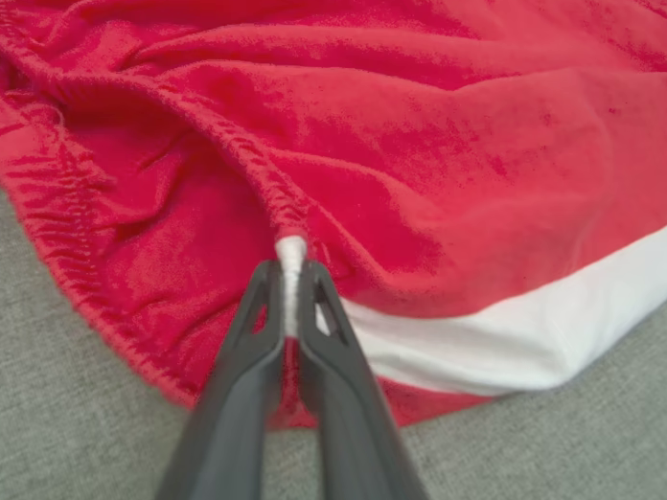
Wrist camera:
nearest pick (the elastic waistband at (46,198), pixel (303,103)): elastic waistband at (46,198)
farther from viewpoint pixel (23,497) vs pixel (27,180): pixel (27,180)
lens-to-pixel (241,192) distance (cm): 13
depth at pixel (537,16) (cm): 24
Euclidean distance pixel (241,192) to the elastic waistband at (46,198) (cm): 5
pixel (608,400) depth estimate (cm): 15
pixel (156,176) depth (cm): 13
